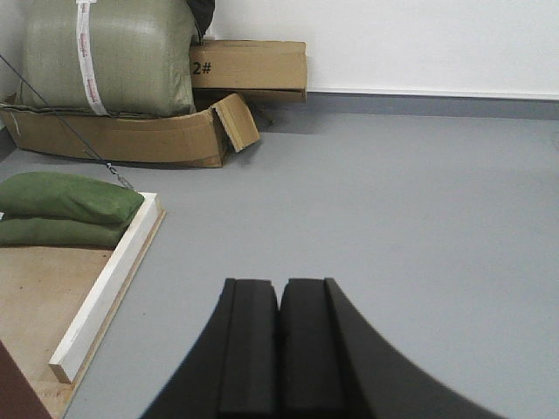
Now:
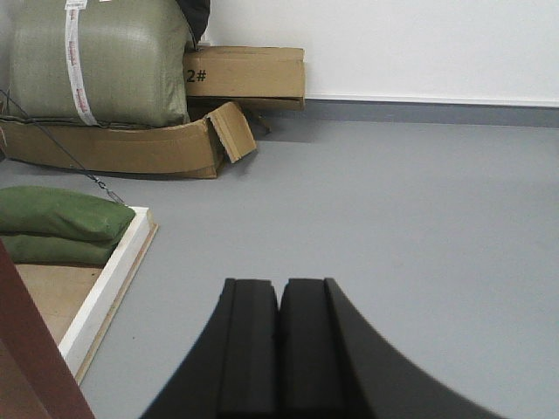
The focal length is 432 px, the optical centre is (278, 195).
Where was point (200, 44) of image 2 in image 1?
[205, 37]
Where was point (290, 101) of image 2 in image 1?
[292, 93]
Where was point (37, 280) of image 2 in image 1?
[51, 261]
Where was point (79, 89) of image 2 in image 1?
[89, 80]
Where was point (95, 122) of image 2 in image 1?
[105, 112]
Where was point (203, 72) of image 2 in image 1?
[208, 65]
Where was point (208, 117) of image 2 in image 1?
[213, 107]
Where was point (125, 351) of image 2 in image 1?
[136, 326]
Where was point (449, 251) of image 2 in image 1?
[445, 236]
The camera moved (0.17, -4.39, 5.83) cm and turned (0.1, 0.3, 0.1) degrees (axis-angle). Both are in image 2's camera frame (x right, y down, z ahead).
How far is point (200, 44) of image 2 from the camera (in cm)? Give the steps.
In image 1: (205, 37)
Lens distortion: small
Without the rotation = (205, 37) rotated by (-0.1, -0.3, -0.1) degrees = (202, 38)
Parallax in y = 38 - 44 = -6 px, too small to triangulate
Depth by eye ~ 202.2 cm
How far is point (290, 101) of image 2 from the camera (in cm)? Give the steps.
In image 1: (292, 93)
Lens distortion: small
Without the rotation = (292, 93) rotated by (-0.1, -0.3, -0.1) degrees = (290, 94)
Parallax in y = 94 - 101 = -7 px, too small to triangulate
Depth by eye ~ 181.2 cm
